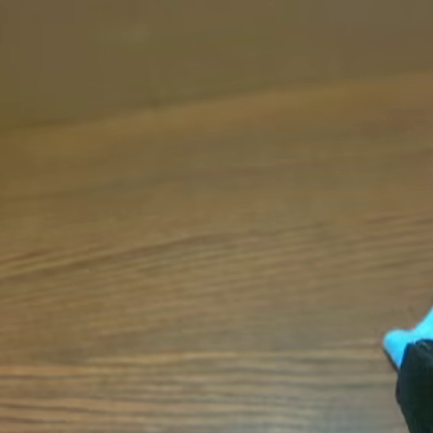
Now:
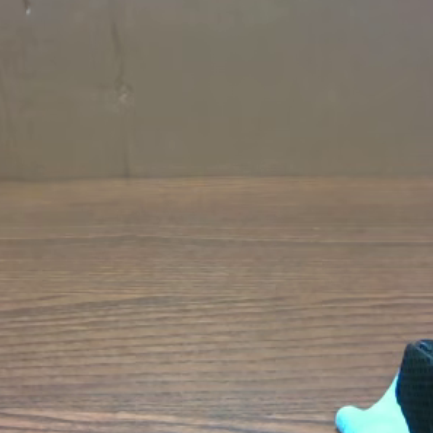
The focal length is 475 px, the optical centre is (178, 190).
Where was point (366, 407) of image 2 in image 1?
[411, 328]
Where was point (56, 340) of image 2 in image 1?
[118, 290]
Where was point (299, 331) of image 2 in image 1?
[344, 257]
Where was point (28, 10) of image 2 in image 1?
out of view
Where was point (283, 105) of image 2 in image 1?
[309, 11]
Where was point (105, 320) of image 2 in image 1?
[159, 265]
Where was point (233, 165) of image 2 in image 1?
[262, 80]
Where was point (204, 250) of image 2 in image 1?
[243, 180]
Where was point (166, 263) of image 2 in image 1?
[208, 198]
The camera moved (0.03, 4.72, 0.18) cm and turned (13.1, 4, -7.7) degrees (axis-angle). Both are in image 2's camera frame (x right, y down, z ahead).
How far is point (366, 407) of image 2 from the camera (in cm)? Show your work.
Match in image 1: (411, 328)
Lens distortion: small
Without the rotation = (411, 328) rotated by (-13.1, -4, 7.7) degrees = (364, 481)
Shift in y = 481 - 407 = 74 px
Pixels from centre = 481 - 190 = 291 px
Depth = (focal length × move down - pixels from centre × move ahead) / shift = (475 × 4.72 - 291 × 0.18) / 74 = (2242 - 52.38) / 74 = 2189.62 / 74 = 29.6 cm
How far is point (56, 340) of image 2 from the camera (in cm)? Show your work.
Match in image 1: (118, 290)
Lens distortion: small
Without the rotation = (118, 290) rotated by (-13.1, -4, 7.7) degrees = (56, 401)
Shift in y = 401 - 340 = 61 px
Pixels from centre = 401 - 190 = 211 px
Depth = (focal length × move down - pixels from centre × move ahead) / shift = (475 × 4.72 - 211 × 0.18) / 61 = (2242 - 37.98) / 61 = 2204.02 / 61 = 36.1 cm
